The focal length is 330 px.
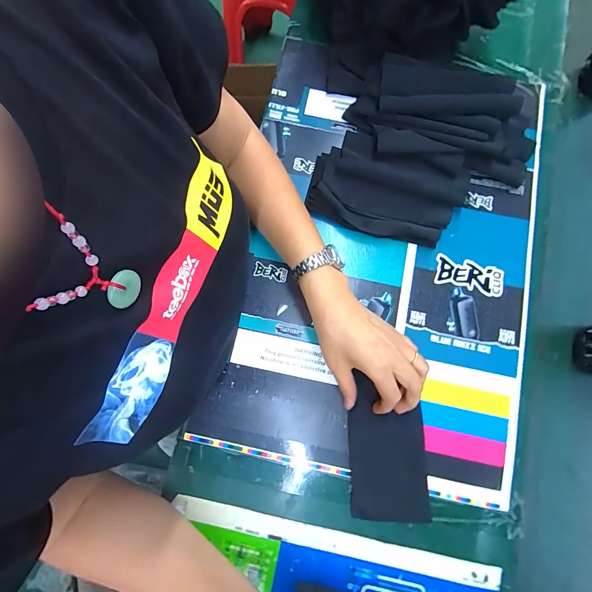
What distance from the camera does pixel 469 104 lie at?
1.319 feet

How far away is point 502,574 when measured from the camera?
0.352 metres

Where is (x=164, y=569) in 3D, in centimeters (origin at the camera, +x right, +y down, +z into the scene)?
(-11.8, 24.6, 29.4)

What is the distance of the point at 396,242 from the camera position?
0.422 metres

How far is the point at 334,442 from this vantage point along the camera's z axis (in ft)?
1.234

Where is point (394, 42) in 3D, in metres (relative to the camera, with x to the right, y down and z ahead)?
(0.125, -0.322, 0.415)

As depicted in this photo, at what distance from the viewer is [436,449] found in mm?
372

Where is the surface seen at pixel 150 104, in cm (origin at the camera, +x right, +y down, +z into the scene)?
(-8.4, -11.1, 19.0)

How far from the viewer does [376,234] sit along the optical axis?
40.7cm

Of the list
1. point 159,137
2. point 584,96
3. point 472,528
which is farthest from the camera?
point 584,96

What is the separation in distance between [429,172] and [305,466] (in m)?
0.383

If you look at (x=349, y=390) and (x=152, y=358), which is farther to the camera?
(x=349, y=390)

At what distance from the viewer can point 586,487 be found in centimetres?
37.3

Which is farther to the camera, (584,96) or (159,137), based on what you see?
(584,96)

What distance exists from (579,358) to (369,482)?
288 mm

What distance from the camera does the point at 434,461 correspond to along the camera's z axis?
0.370 metres

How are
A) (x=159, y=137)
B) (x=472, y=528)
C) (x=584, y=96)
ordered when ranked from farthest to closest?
1. (x=584, y=96)
2. (x=472, y=528)
3. (x=159, y=137)

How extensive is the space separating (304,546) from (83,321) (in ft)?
1.129

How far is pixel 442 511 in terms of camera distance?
1.178 feet

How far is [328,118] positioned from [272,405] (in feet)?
1.269

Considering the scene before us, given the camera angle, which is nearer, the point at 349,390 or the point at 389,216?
the point at 349,390

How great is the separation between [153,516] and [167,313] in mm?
247

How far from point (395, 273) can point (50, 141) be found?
36.0 cm
